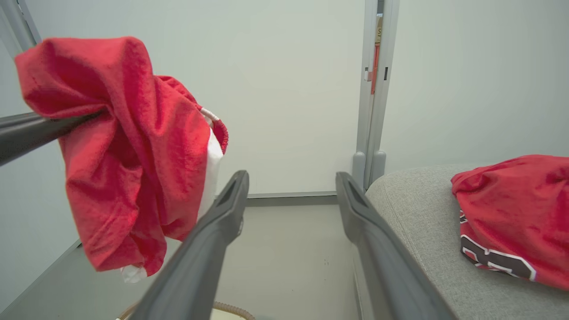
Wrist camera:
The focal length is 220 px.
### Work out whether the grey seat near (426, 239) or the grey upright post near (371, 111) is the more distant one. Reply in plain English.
The grey upright post is the more distant one.

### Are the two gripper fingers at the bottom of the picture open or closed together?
The gripper fingers are open, with a gap between them.

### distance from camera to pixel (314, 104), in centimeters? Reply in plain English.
Close to 65.8 cm.

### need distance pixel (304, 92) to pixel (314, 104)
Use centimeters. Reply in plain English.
It's about 4.7 cm.

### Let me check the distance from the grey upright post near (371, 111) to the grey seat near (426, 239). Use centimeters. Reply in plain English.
47.0 cm

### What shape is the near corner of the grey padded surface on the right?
The corner is rounded.

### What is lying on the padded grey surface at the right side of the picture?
It is a piece of red cloth with dark and white markings, which looks like a garment.

